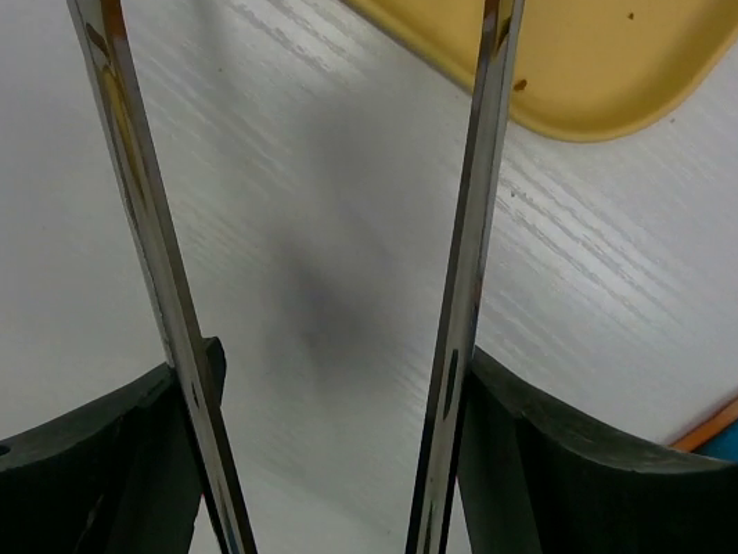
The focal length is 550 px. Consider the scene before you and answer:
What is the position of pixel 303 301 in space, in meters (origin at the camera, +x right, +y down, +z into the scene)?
(-0.021, 0.008, 0.179)

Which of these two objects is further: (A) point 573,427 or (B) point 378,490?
(B) point 378,490

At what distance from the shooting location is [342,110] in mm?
160

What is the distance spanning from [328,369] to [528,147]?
0.095 m

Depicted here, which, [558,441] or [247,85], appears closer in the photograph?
[558,441]

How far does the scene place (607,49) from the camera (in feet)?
0.504

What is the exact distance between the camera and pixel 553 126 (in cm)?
15.7

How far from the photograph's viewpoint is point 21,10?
15.0 centimetres

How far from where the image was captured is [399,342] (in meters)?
0.184

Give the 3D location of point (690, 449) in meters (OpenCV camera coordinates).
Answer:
(0.111, 0.060, 0.192)

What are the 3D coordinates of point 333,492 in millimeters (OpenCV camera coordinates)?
(-13, 80, 202)

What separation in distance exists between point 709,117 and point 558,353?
85mm

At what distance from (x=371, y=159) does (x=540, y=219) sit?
55 mm

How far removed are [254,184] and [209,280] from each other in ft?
0.115

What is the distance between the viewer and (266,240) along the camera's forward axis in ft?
0.564

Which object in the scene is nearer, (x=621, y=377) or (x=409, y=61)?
(x=409, y=61)

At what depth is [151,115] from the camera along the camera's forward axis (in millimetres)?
160

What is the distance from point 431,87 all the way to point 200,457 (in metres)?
0.116

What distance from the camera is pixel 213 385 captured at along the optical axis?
0.134 m

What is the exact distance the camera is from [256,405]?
0.626 ft

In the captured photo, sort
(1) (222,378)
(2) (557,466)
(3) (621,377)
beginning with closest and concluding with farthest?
(2) (557,466) → (1) (222,378) → (3) (621,377)

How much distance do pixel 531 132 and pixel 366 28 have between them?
0.057 m

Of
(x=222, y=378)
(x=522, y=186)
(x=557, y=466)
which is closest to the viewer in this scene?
(x=557, y=466)
